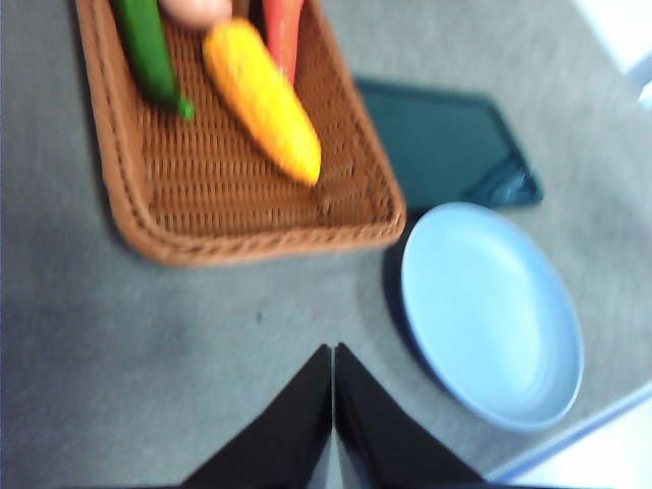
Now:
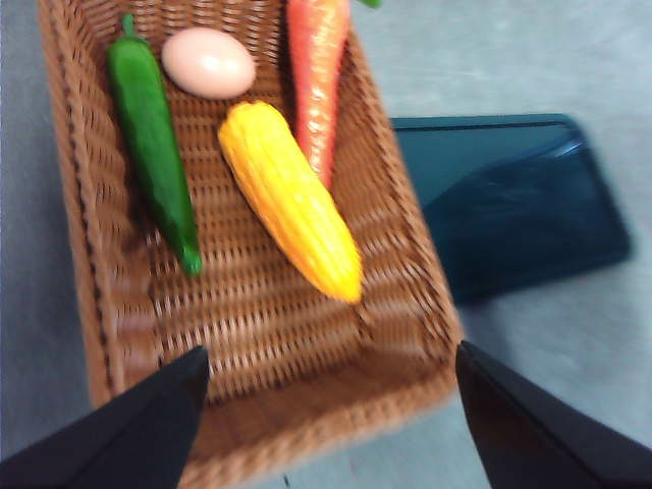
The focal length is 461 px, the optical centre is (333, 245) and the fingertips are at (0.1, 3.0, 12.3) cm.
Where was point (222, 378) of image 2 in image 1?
[206, 223]
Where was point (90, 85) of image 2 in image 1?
out of view
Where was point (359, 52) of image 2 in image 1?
[316, 1]
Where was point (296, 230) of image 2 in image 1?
[268, 115]
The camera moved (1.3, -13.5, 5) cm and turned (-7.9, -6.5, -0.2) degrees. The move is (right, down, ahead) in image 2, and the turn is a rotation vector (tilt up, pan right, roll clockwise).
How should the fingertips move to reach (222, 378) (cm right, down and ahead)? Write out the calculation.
Match in image 1: (206, 223)
Lens distortion: small
Without the rotation = (206, 223) rotated by (7.9, 6.5, 0.2) degrees = (259, 159)
Shift in y = 159 - 378 = -219 px
Pixels from centre = 159 - 245 = -86 px
Depth = (focal length * move down - pixels from centre * move ahead) / shift = (461 * (-13.5) - (-86) * 5) / (-219) = (-6223.5 - (-430)) / (-219) = -5793.5 / (-219) = 26.5 cm
Right of the camera = (x - centre x) * depth / focal length = (222 - 333) * 26.5 / 461 = -6.4 cm
Down from the camera = (y - centre y) * depth / focal length = (378 - 245) * 26.5 / 461 = 7.6 cm
Offset = (right, down, depth) - fingertips = (-6.4, 7.6, 26.5) - (0.1, 3.0, 12.3) = (-6.5, 4.6, 14.2) cm
Between the fingers? no
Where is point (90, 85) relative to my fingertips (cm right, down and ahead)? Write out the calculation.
Match in image 1: out of view, so can't triangulate
Depth by eye ≈ 25.9 cm
Right of the camera = (x - centre x) * depth / focal length = (90 - 333) * 25.9 / 461 = -13.7 cm
Down from the camera = (y - centre y) * depth / focal length = (85 - 245) * 25.9 / 461 = -9.0 cm
Offset = (right, down, depth) - fingertips = (-13.7, -9.0, 25.9) - (0.1, 3.0, 12.3) = (-13.8, -12.0, 13.6) cm
Between the fingers? no
